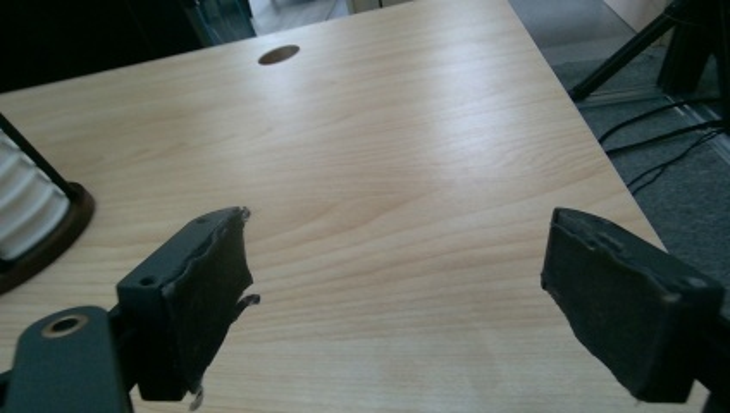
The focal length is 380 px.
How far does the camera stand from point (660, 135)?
1.133 meters

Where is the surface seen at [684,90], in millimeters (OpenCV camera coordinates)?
(1066, -385, 1235)

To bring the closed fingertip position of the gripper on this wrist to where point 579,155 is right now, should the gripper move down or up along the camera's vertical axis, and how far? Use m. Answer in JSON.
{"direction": "up", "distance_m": 0.034}

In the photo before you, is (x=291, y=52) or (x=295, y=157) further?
(x=291, y=52)

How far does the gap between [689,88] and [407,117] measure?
145.8 cm

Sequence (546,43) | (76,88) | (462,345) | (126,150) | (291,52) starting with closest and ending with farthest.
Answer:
(462,345), (126,150), (291,52), (76,88), (546,43)

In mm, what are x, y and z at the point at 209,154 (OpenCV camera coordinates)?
(-122, -41, 295)

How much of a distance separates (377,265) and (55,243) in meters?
0.215

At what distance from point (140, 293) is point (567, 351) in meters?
0.135

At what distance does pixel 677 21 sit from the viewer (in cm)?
110.7

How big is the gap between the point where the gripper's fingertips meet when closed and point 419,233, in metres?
0.078

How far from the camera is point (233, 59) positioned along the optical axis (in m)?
0.453

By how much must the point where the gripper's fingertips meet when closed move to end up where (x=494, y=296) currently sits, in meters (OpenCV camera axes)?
(0.045, 0.031, 0.041)

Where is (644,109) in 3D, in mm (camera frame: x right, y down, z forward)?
(931, -321, 1229)

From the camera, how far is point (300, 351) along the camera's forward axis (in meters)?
0.156

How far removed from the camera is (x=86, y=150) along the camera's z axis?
1.169ft

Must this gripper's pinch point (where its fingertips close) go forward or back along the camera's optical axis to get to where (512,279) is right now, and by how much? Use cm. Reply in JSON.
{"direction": "forward", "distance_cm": 4.5}

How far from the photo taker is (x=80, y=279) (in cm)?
22.2

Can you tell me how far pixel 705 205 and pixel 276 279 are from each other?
3.800ft

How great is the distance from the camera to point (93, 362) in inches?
2.00

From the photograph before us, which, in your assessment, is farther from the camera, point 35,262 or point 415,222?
point 35,262

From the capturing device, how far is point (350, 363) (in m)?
0.147

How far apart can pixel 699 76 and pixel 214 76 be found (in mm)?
1503

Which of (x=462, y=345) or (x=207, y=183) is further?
(x=207, y=183)

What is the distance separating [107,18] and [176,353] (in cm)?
164.6

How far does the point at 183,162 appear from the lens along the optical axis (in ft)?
0.971

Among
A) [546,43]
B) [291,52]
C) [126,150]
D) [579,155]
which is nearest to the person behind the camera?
[579,155]
